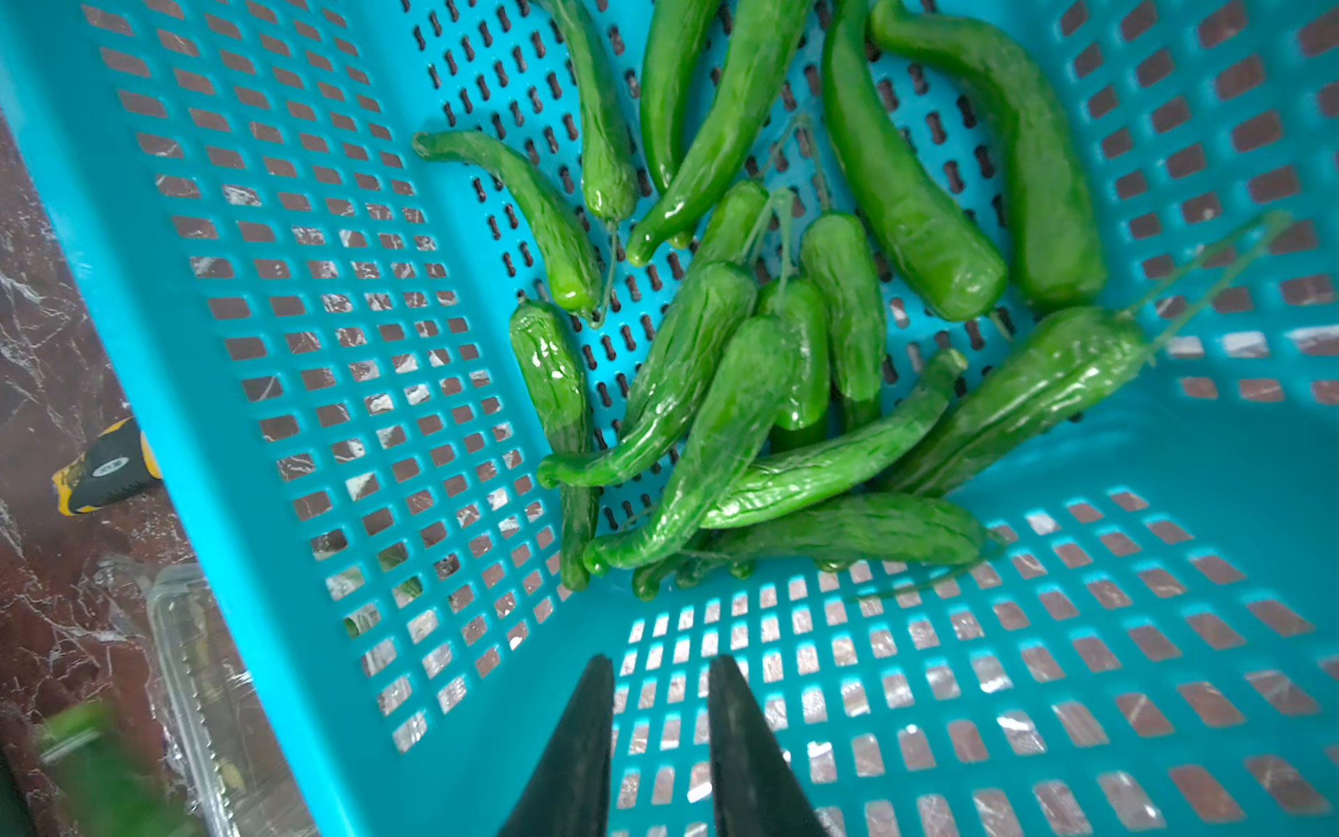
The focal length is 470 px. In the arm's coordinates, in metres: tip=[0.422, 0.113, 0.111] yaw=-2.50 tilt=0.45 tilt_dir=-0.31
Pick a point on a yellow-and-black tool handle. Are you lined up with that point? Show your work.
Yellow-and-black tool handle: at (108, 468)
Spot straight below the gripper: (714, 549)
Gap right in the image: about -0.340 m
Gap up in the image: about 0.001 m
Image right, in the arm's axes = (cos(yaw), sin(yaw)) = (cos(-2.50), sin(-2.50)) = (-0.801, -0.598)
Image up, in the arm's axes = (-sin(yaw), cos(yaw)) = (0.598, -0.801)
Move = gap right * image right + gap up * image up = -0.340 * (-0.801, -0.598) + 0.001 * (0.598, -0.801) = (0.273, 0.203) m
Target = tip + move = (0.422, 0.113) + (0.273, 0.203) = (0.695, 0.316) m
Distance to move = sqrt(0.273^2 + 0.203^2) = 0.340 m
Lined up (within 0.02 m)? 0.340 >= 0.02, so no
